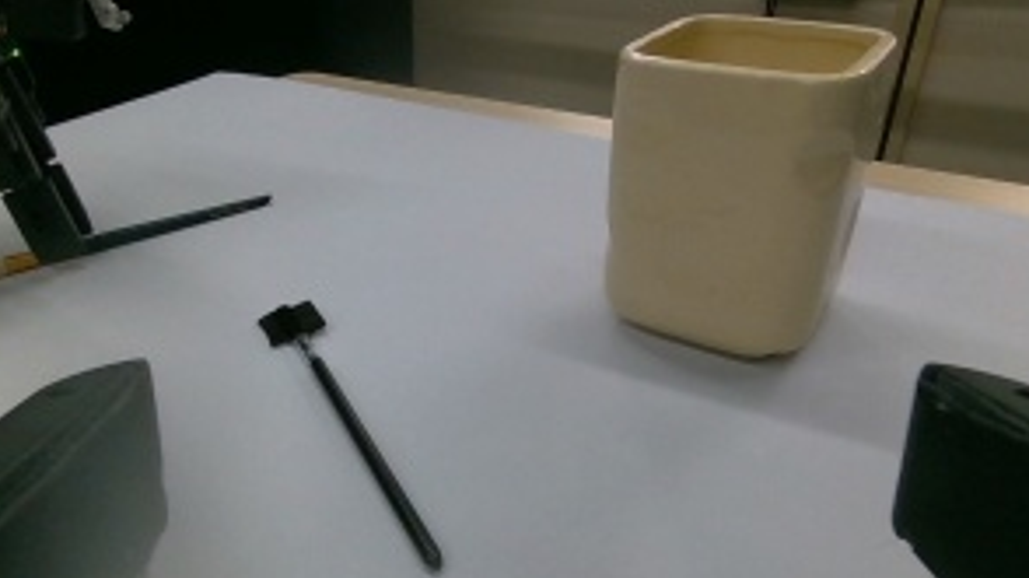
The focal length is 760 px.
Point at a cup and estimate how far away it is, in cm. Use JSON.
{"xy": [743, 113], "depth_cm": 24.3}
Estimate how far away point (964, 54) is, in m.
1.26
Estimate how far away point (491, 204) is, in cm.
43.2
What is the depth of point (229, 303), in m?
0.35
